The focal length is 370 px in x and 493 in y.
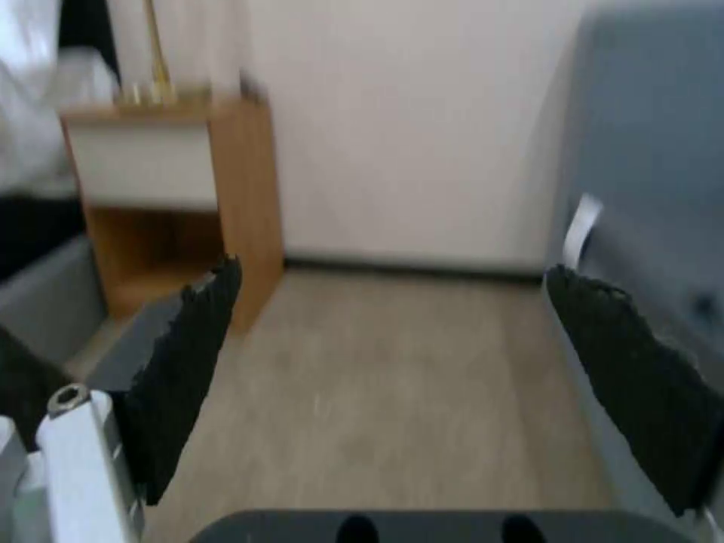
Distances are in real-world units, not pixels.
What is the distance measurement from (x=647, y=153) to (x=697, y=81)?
4.96 inches

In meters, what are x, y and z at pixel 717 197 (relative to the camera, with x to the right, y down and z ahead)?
(0.705, -0.112, 0.723)

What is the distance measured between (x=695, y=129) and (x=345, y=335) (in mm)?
850

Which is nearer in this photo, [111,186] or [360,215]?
[111,186]

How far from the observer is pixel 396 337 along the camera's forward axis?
96.0 cm

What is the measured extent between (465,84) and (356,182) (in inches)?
14.67

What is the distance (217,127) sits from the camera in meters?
0.838

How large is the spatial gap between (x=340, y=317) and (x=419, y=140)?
445 millimetres

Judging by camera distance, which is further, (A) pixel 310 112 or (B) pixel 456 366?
(A) pixel 310 112

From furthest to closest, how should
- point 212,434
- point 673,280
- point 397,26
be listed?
point 397,26, point 212,434, point 673,280

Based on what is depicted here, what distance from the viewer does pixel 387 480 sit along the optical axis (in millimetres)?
647

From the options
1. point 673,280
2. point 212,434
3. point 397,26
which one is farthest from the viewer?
point 397,26

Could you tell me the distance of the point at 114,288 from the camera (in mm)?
1009

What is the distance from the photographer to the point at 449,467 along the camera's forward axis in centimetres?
66.3

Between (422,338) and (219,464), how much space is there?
0.521 meters

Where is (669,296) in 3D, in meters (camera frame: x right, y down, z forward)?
(0.388, 0.022, 0.459)

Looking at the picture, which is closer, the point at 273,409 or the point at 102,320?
the point at 273,409

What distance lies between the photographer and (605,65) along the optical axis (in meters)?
0.791

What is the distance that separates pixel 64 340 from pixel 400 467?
84.6cm

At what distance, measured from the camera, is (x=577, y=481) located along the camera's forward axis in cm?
63.4

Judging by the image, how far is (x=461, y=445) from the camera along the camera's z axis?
69.9cm

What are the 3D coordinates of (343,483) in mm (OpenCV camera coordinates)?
(-34, 278, 644)

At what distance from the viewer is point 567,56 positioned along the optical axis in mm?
926
